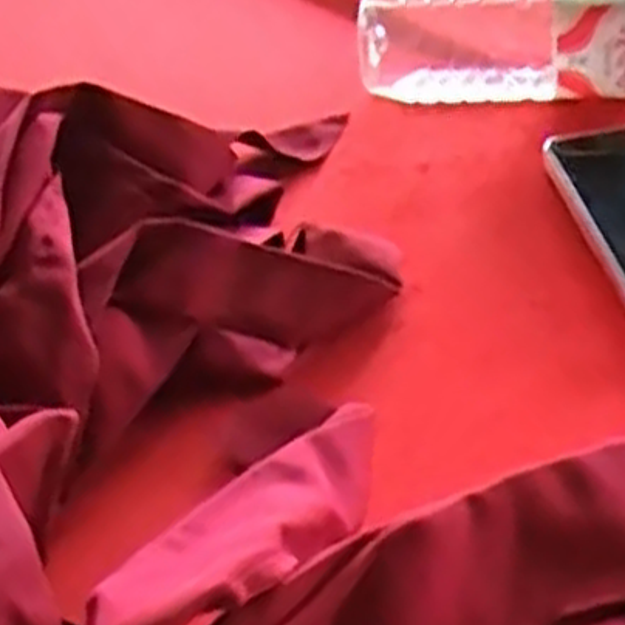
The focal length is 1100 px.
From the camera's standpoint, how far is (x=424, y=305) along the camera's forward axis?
18.54 inches

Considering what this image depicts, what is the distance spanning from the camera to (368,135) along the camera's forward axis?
0.606 m

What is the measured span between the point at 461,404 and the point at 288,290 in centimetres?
8.6

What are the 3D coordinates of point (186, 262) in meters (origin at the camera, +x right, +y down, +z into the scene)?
(-0.051, -0.020, 0.445)

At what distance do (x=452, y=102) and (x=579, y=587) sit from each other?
0.378 m

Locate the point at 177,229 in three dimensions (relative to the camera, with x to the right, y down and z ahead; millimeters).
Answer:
(-54, -33, 443)

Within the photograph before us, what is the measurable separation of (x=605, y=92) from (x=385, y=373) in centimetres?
23.6

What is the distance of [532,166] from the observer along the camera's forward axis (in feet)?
1.829

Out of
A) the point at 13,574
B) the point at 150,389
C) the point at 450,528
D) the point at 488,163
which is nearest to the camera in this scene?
the point at 13,574

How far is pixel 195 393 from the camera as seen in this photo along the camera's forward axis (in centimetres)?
42.5

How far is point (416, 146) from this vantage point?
1.953 feet

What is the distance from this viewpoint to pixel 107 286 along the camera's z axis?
42.7 cm

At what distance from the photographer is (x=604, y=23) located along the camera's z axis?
56.4 cm

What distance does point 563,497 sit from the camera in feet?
0.998

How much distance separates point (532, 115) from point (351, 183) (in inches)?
4.50

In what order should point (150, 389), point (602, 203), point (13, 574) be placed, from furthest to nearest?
point (602, 203) → point (150, 389) → point (13, 574)

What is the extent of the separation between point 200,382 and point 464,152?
0.229 metres

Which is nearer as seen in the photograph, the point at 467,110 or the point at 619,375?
the point at 619,375

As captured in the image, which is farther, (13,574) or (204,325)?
(204,325)

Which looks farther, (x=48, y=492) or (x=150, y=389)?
(x=150, y=389)

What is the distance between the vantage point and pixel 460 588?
0.289m

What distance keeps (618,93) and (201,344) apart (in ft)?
0.938

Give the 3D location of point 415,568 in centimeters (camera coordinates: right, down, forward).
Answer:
(2.7, 6.7, 28.8)
